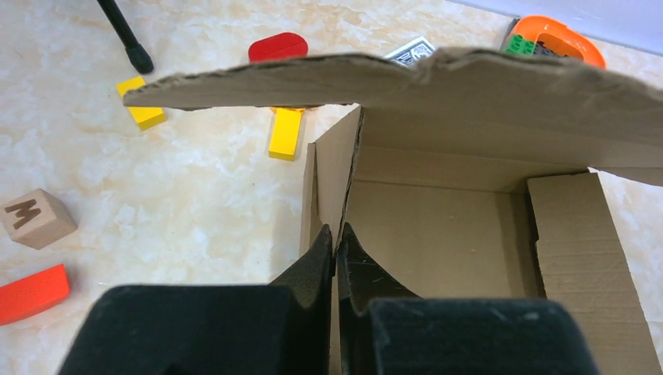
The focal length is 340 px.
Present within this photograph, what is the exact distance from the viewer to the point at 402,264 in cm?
30.2

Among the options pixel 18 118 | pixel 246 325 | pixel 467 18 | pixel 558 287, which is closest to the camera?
pixel 246 325

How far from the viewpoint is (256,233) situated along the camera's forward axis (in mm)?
295

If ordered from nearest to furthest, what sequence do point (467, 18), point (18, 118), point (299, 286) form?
point (299, 286) → point (18, 118) → point (467, 18)

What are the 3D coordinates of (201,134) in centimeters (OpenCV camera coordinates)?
(-13.0, -5.1, 32.4)

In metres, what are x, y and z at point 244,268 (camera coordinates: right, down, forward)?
(-0.077, 0.067, 0.281)

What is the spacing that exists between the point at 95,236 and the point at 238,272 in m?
0.12

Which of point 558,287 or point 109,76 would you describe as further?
point 109,76

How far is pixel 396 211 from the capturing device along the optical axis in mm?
319

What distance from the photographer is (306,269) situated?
9.2 centimetres

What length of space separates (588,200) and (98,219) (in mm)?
413

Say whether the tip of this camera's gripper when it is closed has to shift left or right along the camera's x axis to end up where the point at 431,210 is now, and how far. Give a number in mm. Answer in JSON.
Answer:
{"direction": "right", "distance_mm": 91}

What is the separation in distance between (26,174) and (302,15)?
0.33m

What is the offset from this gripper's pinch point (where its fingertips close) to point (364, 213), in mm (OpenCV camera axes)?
(26, 5, 165)

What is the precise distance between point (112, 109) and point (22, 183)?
95 millimetres

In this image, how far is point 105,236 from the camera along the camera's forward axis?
27.3cm

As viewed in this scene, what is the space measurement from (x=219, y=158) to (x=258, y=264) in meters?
0.11

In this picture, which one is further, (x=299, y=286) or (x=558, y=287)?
(x=558, y=287)

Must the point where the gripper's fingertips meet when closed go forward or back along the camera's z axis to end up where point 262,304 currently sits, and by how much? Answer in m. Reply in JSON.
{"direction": "back", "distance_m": 0.116}

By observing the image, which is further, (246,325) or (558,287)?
(558,287)

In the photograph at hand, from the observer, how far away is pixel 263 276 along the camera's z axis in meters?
0.28

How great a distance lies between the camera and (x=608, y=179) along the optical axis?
0.39 m

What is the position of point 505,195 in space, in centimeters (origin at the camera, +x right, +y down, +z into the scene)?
(16.9, 0.8, 33.8)

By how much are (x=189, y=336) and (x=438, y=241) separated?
0.999 ft

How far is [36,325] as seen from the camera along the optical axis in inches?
9.48

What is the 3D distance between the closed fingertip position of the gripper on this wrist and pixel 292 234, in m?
0.16

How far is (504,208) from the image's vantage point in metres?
0.33
